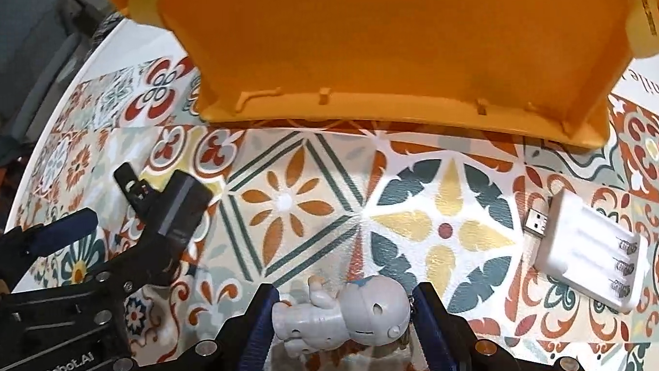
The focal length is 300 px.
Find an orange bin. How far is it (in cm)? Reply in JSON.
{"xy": [420, 1], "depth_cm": 9.7}
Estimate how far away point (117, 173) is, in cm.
14.8
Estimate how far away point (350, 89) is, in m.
0.169
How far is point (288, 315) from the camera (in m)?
0.099
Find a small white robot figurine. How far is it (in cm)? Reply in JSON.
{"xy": [371, 308], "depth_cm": 9.7}
